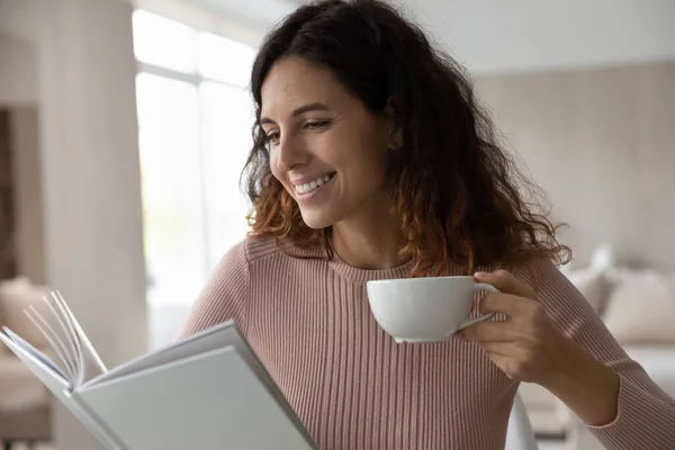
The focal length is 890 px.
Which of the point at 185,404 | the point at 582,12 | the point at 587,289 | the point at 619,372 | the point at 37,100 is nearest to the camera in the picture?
the point at 185,404

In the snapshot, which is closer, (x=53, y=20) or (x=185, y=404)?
(x=185, y=404)

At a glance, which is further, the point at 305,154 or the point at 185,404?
the point at 305,154

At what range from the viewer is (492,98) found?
5.80m

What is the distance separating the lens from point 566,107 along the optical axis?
568 centimetres

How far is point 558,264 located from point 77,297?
101 inches

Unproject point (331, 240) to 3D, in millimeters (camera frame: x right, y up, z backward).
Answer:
(-10, -26, -1497)

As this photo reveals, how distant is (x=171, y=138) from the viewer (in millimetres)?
5484

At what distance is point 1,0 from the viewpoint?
11.0ft

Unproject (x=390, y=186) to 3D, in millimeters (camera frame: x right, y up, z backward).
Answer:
(87, 63, -1451)

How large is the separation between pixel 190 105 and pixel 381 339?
4.52 meters

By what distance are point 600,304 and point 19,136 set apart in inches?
121

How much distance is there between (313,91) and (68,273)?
2.48m

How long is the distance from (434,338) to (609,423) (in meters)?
0.33

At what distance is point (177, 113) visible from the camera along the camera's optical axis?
18.3 feet

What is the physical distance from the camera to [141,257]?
13.5 feet

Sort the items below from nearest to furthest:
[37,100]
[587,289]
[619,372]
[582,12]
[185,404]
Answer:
[185,404] < [619,372] < [37,100] < [587,289] < [582,12]

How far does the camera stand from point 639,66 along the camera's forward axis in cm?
555

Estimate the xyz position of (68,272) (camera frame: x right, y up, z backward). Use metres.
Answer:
(-1.07, -0.19, -3.55)

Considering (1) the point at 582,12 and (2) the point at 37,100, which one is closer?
(2) the point at 37,100

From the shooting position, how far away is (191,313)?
146 centimetres

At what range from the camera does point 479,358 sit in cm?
138

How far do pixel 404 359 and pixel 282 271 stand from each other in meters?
0.26
